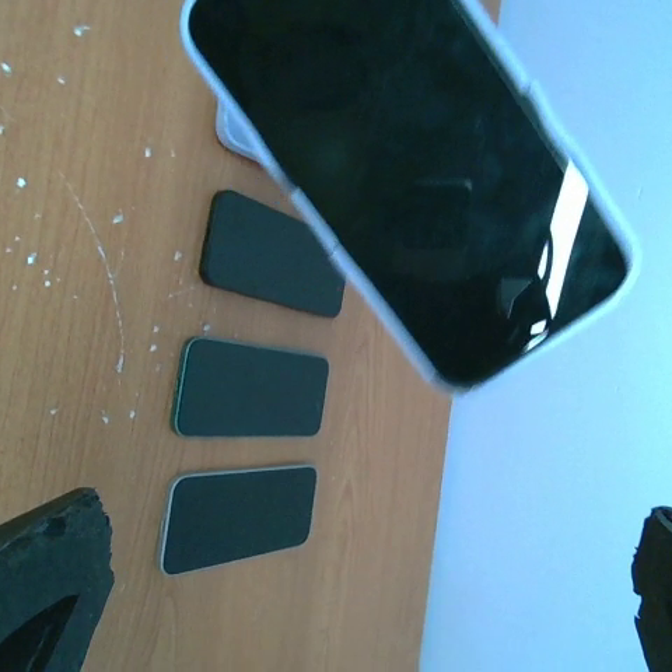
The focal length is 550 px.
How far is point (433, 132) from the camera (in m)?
0.16
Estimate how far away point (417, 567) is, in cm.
66.8
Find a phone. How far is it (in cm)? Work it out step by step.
Position in the image: (427, 161)
Edge pixels: (306, 219), (521, 67)
Size in pixels = √((521 − 306)² + (219 − 67)²) = 263 px
Physical size ≈ 7.7 cm
Distance from the camera = focal length × physical size ÷ size in pixels = 550 × 7.7 ÷ 263 = 16.1 cm
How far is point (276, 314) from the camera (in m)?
0.45
